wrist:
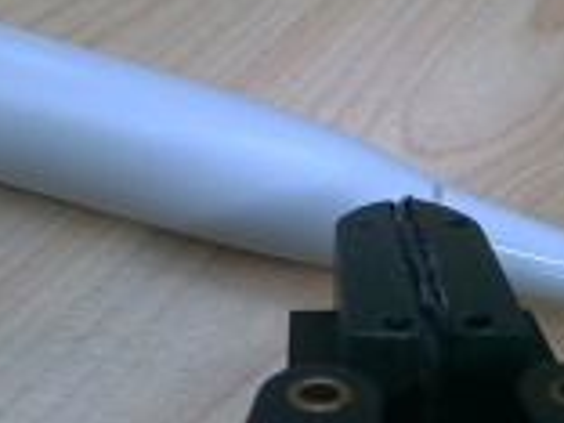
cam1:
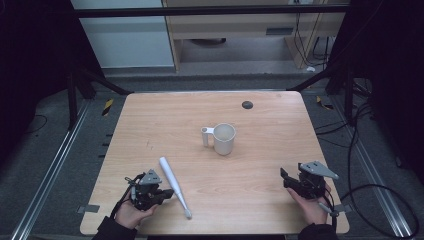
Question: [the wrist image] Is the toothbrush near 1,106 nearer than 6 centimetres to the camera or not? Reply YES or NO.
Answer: NO

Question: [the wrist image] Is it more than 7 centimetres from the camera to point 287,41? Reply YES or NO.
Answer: YES

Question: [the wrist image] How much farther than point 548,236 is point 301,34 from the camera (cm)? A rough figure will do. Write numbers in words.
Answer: Five centimetres

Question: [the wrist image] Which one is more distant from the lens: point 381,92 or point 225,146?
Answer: Point 381,92

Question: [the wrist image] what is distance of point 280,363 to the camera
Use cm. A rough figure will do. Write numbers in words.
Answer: Thirteen centimetres

